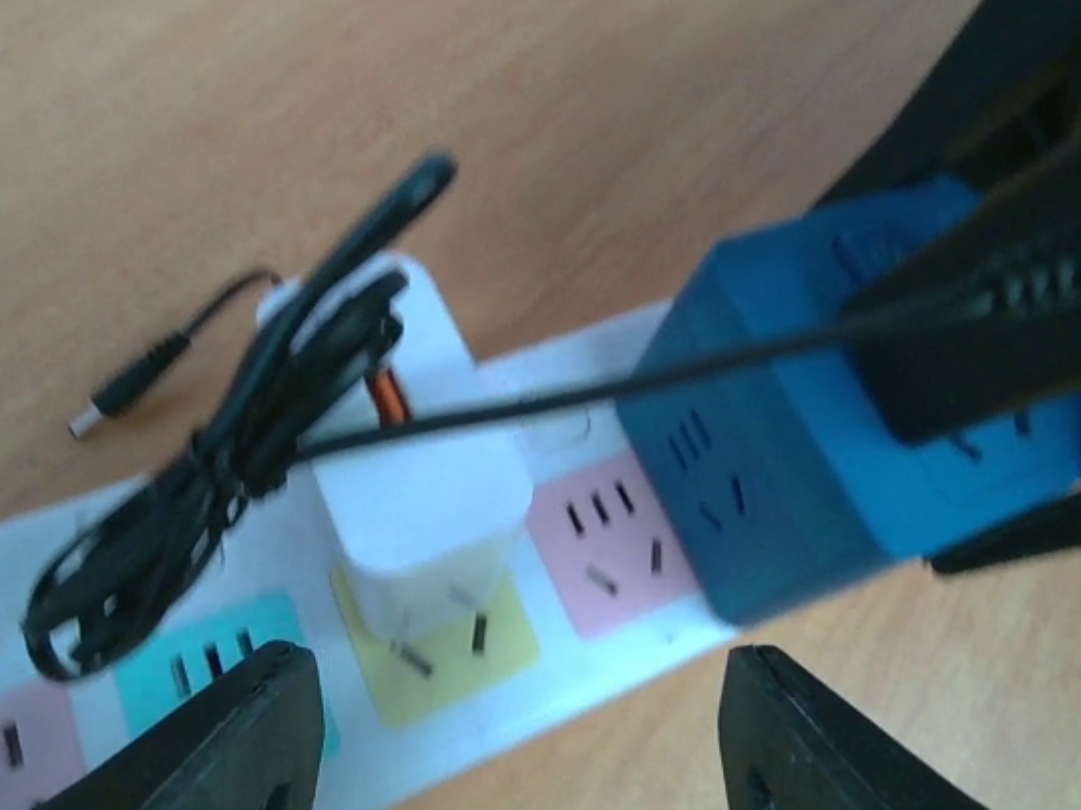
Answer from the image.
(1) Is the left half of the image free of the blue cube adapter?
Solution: yes
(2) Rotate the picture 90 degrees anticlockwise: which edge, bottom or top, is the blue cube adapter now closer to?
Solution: top
